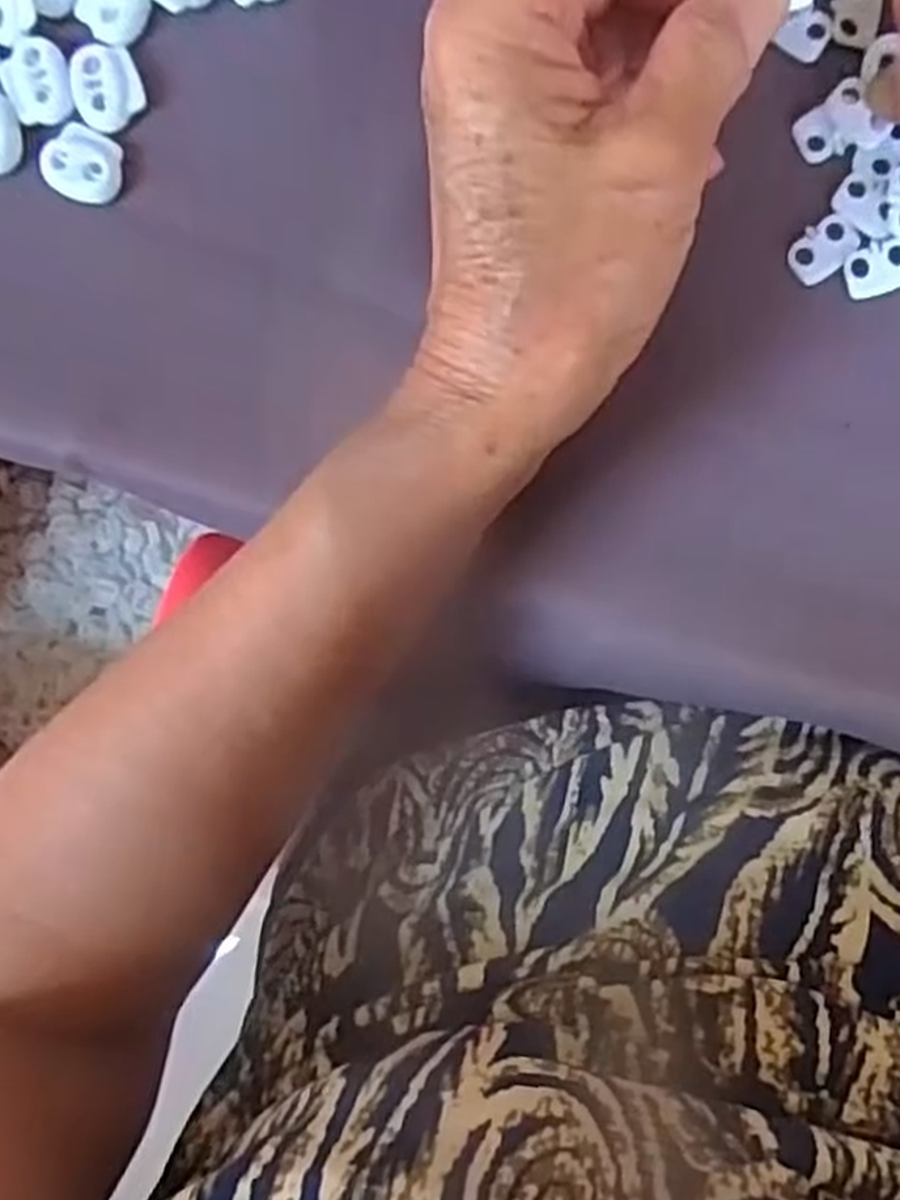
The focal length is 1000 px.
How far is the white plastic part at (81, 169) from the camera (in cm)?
28.0
